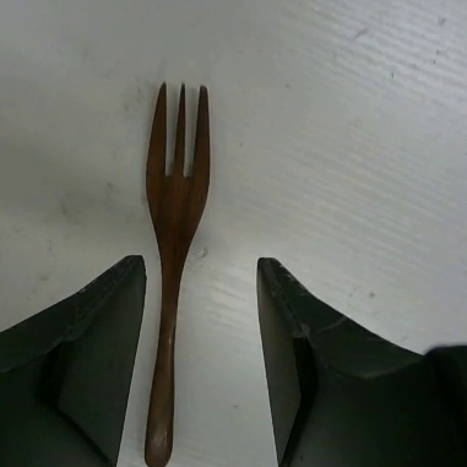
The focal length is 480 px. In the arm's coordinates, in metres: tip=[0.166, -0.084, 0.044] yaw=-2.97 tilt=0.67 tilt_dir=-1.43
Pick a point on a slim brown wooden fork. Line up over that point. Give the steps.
Slim brown wooden fork: pixel (175, 196)
Spot straight below the gripper: (209, 230)
Error right in the image ≈ -0.013 m
Error up in the image ≈ 0.014 m
Image right, in the arm's axes = (cos(yaw), sin(yaw)) = (cos(-2.97), sin(-2.97)) = (-0.985, -0.171)
Image up, in the arm's axes = (-sin(yaw), cos(yaw)) = (0.171, -0.985)
Move = error right × image right + error up × image up = -0.013 × (-0.985, -0.171) + 0.014 × (0.171, -0.985) = (0.015, -0.012) m
New position = tip + move = (0.166, -0.084) + (0.015, -0.012) = (0.181, -0.096) m
Distance to move = √(0.015² + (-0.012)²) = 0.019 m
Lined up to begin with (within 0.02 m)? 0.019 < 0.02, so yes
